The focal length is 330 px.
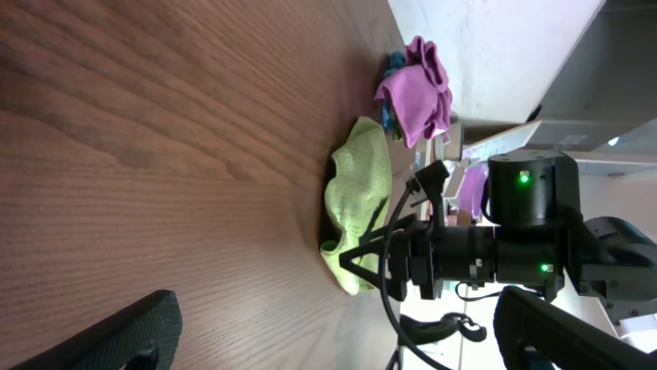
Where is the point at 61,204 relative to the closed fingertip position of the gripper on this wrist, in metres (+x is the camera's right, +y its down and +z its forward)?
(-0.117, -0.026, 0.048)

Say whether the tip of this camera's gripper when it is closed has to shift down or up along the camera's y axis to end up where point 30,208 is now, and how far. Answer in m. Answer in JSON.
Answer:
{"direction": "up", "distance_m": 0.025}

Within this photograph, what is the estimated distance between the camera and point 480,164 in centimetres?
184.4

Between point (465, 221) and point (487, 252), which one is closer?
point (487, 252)

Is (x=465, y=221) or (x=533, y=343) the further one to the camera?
(x=465, y=221)

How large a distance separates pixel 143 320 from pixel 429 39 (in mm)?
857

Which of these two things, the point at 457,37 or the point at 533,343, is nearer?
the point at 533,343

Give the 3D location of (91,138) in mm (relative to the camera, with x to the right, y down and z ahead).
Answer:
(-111, -22, 153)

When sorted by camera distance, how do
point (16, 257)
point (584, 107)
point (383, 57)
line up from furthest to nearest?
point (584, 107), point (383, 57), point (16, 257)

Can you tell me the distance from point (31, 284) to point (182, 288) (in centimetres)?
8.4

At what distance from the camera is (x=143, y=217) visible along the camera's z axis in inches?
7.14

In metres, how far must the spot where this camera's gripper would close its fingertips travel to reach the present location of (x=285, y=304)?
0.263

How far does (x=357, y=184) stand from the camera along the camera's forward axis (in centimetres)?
43.4

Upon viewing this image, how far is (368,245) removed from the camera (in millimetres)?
340

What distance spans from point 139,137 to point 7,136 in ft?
0.179

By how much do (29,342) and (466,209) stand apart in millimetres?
1921

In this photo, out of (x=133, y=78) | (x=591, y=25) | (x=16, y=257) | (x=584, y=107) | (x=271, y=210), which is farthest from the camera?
(x=584, y=107)

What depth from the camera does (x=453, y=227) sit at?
1.116ft

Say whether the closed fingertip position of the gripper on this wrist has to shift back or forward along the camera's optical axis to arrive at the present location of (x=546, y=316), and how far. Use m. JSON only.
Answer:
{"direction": "back", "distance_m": 0.022}

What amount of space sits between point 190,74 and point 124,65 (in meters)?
0.043

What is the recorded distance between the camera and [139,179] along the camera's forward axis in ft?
0.580

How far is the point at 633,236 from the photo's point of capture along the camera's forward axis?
0.883 ft

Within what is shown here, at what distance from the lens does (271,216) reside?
30.2cm

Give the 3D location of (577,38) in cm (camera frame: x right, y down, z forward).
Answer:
(56.0, -33.4, 74.9)

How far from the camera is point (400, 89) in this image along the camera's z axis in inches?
22.26

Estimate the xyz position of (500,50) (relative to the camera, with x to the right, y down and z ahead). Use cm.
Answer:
(42.3, -33.6, 82.6)

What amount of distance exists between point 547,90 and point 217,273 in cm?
118.0
